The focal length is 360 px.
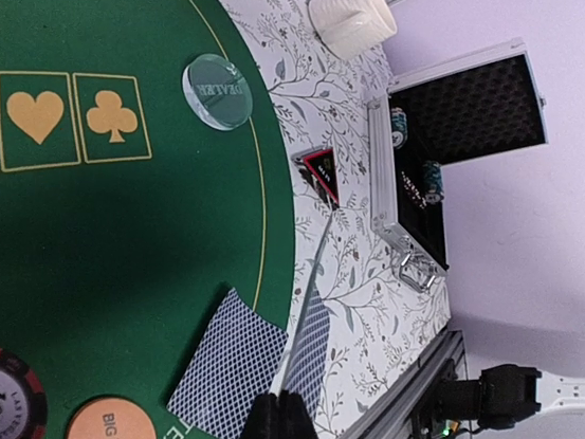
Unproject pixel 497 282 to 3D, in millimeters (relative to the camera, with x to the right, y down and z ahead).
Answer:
(393, 119, 608)

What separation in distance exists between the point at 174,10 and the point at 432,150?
0.471 metres

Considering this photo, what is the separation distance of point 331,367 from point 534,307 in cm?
50.4

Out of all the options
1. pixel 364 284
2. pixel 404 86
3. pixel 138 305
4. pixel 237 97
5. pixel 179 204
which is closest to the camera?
pixel 138 305

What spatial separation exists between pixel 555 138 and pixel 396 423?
55.4 cm

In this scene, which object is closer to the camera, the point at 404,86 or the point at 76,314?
the point at 76,314

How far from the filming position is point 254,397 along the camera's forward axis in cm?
20.5

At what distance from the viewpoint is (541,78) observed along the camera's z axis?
534 millimetres

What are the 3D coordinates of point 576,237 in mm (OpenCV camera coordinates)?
(513, 30, 514)

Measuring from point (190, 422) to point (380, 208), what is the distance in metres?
0.307

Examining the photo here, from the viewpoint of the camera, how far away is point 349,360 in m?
0.316

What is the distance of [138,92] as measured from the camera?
19.8 cm

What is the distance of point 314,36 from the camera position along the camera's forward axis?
1.366 ft

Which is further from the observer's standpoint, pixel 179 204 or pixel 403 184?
pixel 403 184

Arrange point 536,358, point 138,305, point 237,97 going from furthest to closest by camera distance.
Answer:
point 536,358, point 237,97, point 138,305

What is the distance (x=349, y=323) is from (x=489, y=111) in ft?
1.264

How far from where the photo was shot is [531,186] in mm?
565

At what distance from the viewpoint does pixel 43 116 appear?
0.148 metres

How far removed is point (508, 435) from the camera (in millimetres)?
564

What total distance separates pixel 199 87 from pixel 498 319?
0.661 m

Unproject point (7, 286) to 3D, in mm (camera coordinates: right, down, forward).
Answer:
(-123, 29, 121)

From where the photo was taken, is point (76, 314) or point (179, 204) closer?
point (76, 314)

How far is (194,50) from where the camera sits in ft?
0.803
